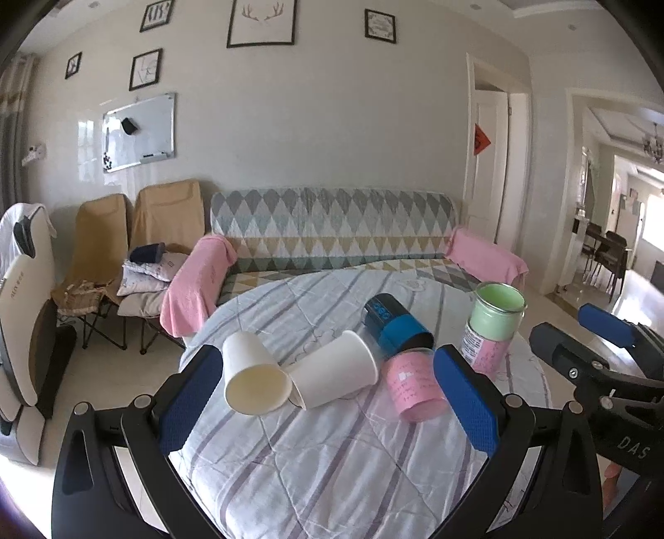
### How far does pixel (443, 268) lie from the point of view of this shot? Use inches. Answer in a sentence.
Pixel (443, 268) sits 56.7 in from the camera.

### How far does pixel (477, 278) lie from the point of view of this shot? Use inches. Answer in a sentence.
Pixel (477, 278) sits 52.5 in from the camera.

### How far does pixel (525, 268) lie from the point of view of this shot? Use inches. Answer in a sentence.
Pixel (525, 268) sits 43.6 in from the camera.

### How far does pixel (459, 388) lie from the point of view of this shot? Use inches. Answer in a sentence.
Pixel (459, 388) sits 3.2 in from the camera.

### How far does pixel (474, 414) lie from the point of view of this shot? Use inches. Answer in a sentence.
Pixel (474, 414) sits 2.6 in from the camera.

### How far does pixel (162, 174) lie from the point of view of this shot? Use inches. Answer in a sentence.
Pixel (162, 174) sits 50.1 in from the camera.

